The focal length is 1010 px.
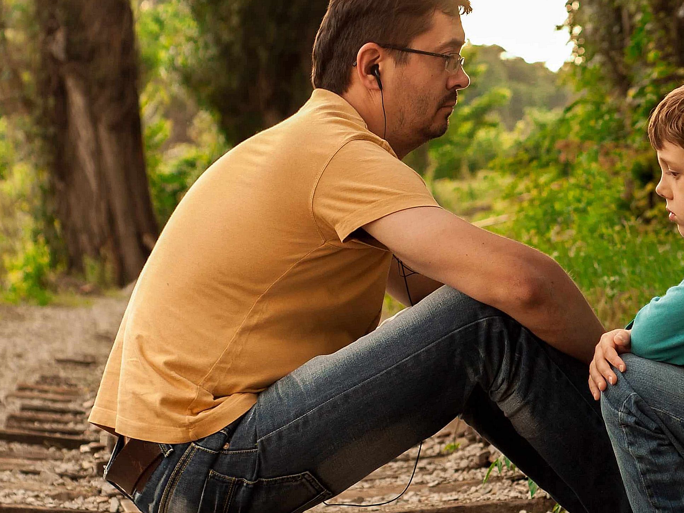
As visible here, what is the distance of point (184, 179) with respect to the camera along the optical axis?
18.8m

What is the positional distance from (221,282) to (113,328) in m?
8.61

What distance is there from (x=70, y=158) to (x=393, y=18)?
13.1 m

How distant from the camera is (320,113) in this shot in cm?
241

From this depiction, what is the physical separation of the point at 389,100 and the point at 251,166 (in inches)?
16.3

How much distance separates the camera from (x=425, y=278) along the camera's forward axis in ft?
9.57

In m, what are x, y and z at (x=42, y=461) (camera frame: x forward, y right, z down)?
(4.62, -1.32, 0.92)

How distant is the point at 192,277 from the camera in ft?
7.79

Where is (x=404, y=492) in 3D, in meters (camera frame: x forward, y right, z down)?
(3.54, 0.22, 0.83)

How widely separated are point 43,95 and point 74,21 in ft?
3.88

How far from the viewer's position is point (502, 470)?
380 centimetres

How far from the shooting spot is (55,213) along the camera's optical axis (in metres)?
15.0

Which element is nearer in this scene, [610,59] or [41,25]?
[610,59]

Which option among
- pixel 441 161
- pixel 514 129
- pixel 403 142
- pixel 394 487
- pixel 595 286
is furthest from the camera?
pixel 514 129

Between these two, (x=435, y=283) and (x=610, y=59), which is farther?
(x=610, y=59)

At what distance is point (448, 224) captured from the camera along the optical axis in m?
2.16

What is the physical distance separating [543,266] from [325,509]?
5.42 feet

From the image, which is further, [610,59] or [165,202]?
[165,202]

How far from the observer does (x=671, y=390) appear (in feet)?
6.62

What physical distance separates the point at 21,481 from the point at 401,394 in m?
2.51

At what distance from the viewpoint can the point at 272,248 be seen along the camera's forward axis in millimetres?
2333

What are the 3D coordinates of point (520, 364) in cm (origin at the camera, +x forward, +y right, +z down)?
(223, 40, 24)

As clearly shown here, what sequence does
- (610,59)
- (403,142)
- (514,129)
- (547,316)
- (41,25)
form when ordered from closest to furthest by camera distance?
(547,316) → (403,142) → (610,59) → (41,25) → (514,129)
